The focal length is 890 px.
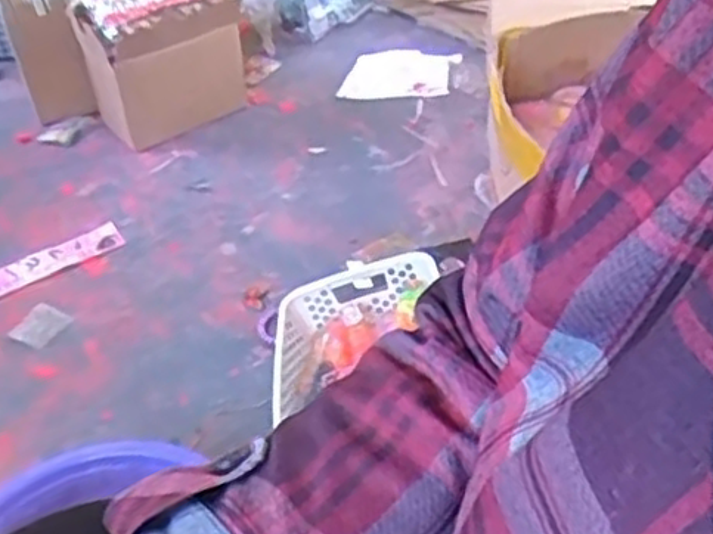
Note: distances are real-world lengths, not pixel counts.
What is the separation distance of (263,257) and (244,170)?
0.222 metres

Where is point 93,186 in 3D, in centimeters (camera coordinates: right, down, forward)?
(-42.4, -13.0, 143.0)

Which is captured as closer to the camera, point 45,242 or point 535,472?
point 535,472

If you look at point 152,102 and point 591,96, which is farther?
point 152,102

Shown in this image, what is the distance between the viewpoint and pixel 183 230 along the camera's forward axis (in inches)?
52.34

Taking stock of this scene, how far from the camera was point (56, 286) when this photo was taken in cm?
125.1

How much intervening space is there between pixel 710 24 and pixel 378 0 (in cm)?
168.6

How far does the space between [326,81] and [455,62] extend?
0.241m

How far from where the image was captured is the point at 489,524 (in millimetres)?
271

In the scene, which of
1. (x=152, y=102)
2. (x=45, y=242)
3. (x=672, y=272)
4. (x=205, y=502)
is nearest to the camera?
(x=672, y=272)

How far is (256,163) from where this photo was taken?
56.88 inches

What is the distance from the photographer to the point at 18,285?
1265mm

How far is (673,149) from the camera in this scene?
0.241m

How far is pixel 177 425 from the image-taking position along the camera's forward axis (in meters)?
1.045

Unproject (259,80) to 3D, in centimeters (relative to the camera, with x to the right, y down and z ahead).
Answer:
(-18.2, -34.9, 164.4)

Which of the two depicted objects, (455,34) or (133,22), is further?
(455,34)

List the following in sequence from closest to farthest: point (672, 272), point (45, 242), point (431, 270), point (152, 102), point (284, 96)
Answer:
point (672, 272) → point (431, 270) → point (45, 242) → point (152, 102) → point (284, 96)

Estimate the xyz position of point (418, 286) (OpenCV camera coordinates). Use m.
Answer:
(0.073, 0.023, 1.048)

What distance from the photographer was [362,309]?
1051 mm

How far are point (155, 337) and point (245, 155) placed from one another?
42.1 centimetres

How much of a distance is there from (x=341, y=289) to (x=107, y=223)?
460 millimetres

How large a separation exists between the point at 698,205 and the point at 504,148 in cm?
86.4

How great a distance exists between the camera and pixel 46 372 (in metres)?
1.127
